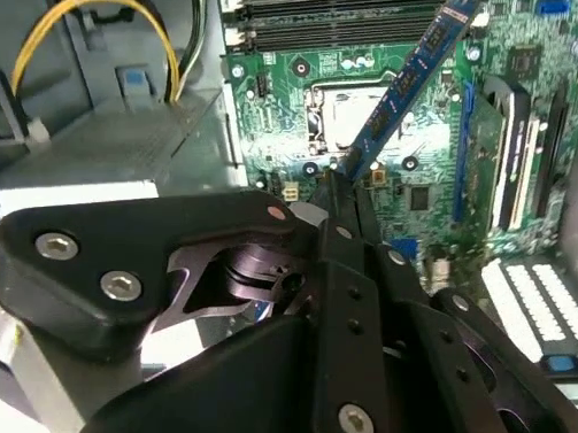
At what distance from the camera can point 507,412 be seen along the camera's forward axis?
9.9 centimetres

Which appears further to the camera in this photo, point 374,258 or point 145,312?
point 374,258

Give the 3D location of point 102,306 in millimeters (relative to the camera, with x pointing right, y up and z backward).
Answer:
(-28, -14, -70)

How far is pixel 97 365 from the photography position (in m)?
0.073

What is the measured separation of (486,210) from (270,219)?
20.8 cm

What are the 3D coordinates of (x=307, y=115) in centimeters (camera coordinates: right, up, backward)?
(1.3, 7.1, -32.2)

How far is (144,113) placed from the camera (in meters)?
0.300

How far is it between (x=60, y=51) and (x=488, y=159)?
28.5cm

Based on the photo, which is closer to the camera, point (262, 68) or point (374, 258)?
point (374, 258)

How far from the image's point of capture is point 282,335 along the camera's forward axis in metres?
0.084

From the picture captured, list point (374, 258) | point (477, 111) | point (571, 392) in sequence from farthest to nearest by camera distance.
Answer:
point (477, 111)
point (571, 392)
point (374, 258)

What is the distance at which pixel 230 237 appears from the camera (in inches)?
4.06

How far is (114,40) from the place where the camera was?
321 millimetres

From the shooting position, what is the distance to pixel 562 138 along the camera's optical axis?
0.313 metres

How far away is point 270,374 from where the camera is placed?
0.075 meters

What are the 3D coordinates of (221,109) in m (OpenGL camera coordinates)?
(-0.047, 0.075, -0.326)

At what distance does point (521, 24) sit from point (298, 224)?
247 millimetres

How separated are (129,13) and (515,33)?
0.830ft

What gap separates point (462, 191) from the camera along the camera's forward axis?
326mm

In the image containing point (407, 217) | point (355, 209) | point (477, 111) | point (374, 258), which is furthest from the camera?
point (407, 217)

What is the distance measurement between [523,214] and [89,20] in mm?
345

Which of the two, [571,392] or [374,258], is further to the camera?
[571,392]

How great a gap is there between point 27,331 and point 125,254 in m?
0.019
